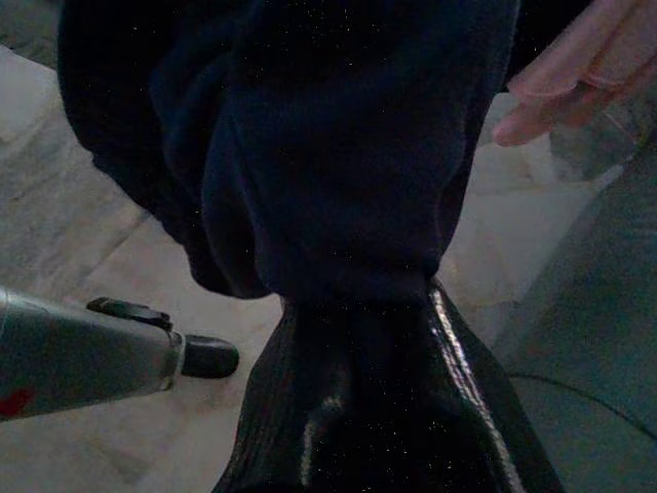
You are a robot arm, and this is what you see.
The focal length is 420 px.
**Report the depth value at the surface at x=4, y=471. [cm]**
I'd estimate 64.2 cm.

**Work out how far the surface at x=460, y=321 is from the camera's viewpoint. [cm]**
I'd estimate 6.5 cm.

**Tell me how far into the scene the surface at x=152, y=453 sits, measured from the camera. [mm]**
646 mm.

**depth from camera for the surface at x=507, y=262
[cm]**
Roughly 80.3 cm.

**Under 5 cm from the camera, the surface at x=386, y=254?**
no

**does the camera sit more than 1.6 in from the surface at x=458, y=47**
yes

